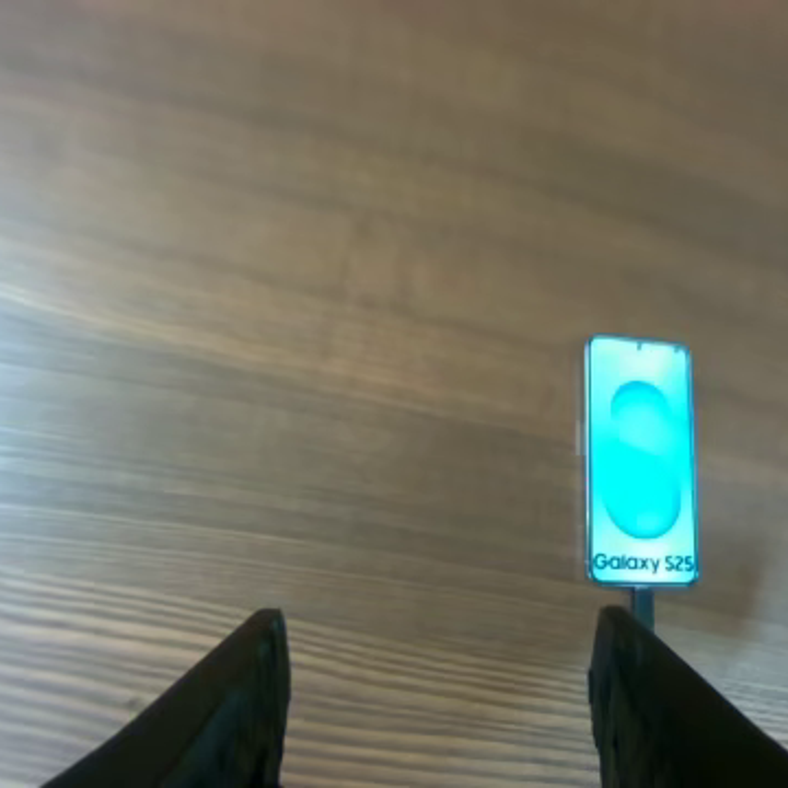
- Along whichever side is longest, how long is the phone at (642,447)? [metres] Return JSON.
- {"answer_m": 0.146}
